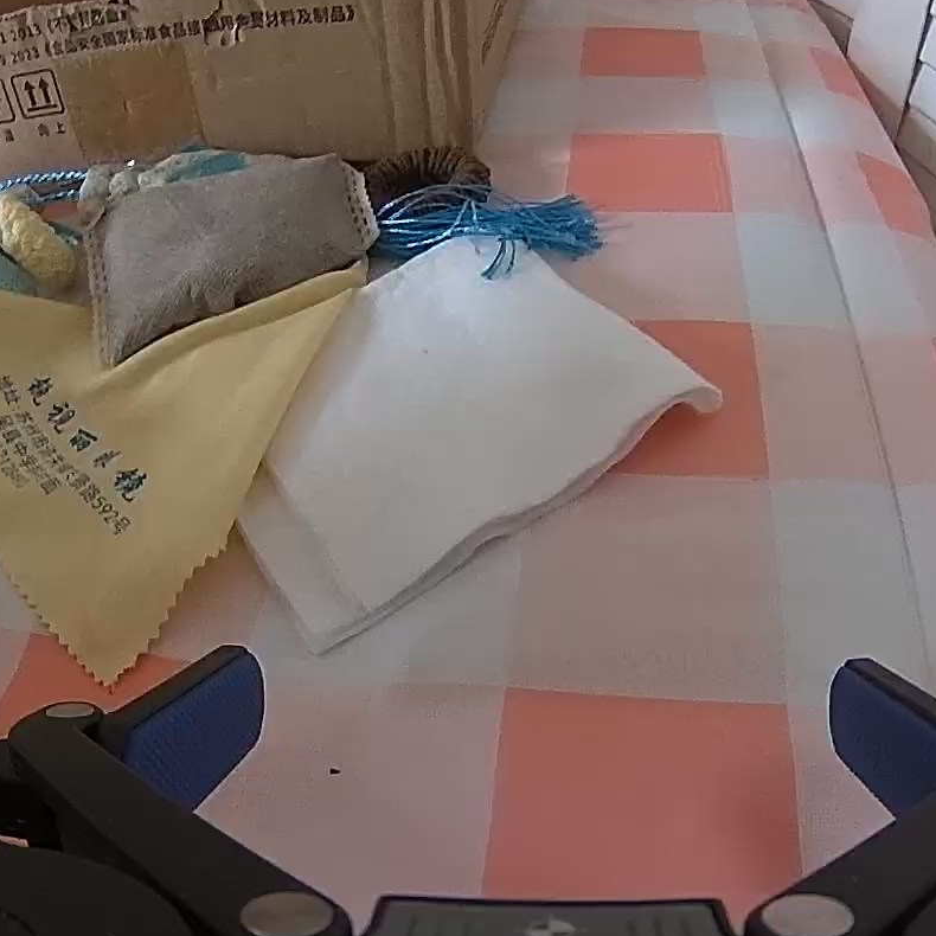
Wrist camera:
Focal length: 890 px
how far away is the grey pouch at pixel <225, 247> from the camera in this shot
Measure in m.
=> 0.230 meters
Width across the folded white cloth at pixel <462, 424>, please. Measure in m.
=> 0.104 meters
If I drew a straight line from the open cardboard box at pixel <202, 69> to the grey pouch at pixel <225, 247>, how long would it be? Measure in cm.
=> 8.2 centimeters
